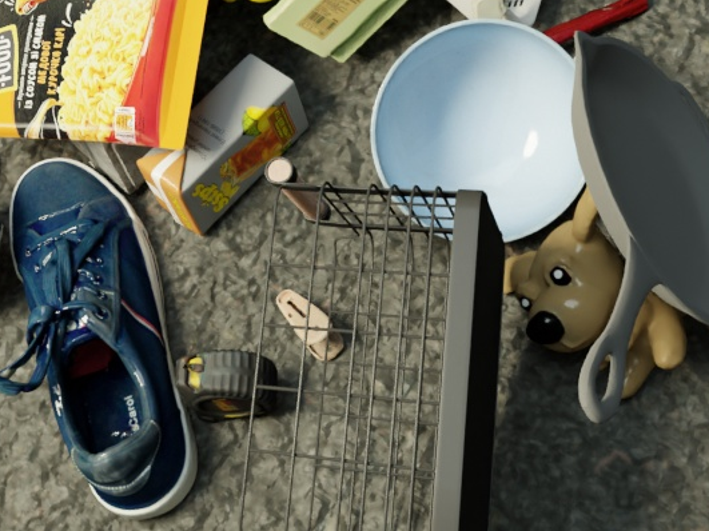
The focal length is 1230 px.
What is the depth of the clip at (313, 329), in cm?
85.8
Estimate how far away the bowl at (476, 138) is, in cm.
84.8
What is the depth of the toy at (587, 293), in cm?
77.1
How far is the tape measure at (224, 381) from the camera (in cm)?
82.6
